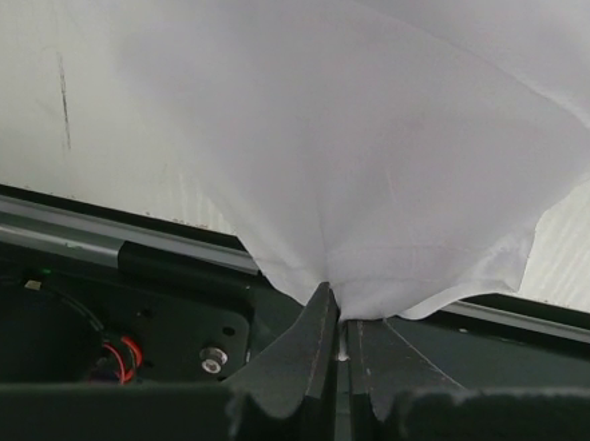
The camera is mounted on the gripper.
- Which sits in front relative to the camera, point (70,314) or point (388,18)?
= point (388,18)
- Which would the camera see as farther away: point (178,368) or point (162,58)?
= point (178,368)
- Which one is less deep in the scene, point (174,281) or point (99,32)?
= point (99,32)
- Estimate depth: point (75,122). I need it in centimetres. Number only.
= 21.6
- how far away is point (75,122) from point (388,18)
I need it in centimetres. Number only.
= 12.9
